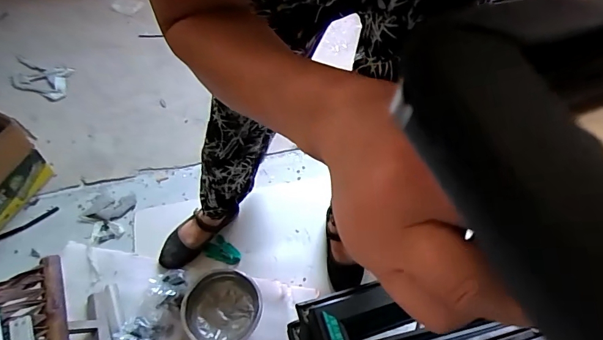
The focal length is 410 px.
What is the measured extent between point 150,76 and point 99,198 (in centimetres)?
47.5

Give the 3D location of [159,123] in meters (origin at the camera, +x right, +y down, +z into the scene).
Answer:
(-0.448, -0.147, 1.282)

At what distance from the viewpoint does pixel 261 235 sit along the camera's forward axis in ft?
3.684

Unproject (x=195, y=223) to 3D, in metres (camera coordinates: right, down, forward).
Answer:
(-0.276, 0.140, 1.057)

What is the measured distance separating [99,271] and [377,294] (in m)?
0.680

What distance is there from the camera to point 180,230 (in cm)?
107.6

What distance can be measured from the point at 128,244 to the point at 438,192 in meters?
1.065

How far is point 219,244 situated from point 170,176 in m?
0.263

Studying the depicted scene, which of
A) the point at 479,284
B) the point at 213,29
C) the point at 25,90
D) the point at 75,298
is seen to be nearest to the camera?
the point at 479,284

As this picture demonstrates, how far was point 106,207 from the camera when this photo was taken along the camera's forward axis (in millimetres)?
1112

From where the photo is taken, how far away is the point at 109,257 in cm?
104.1

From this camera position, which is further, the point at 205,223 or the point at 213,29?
the point at 205,223

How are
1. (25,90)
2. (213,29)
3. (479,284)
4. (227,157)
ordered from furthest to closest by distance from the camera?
(25,90)
(227,157)
(213,29)
(479,284)

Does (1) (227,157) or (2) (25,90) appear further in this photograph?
(2) (25,90)

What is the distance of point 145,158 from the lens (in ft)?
3.997

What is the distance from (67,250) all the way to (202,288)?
33.9 cm

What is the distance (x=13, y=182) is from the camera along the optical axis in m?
1.002

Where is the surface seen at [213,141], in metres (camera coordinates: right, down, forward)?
(-0.169, -0.054, 0.775)

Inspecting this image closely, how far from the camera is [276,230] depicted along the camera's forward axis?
44.76 inches

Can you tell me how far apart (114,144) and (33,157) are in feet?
0.677

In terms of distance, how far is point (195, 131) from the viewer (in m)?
1.303

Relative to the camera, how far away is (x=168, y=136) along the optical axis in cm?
126.4

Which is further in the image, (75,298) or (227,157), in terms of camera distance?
(75,298)
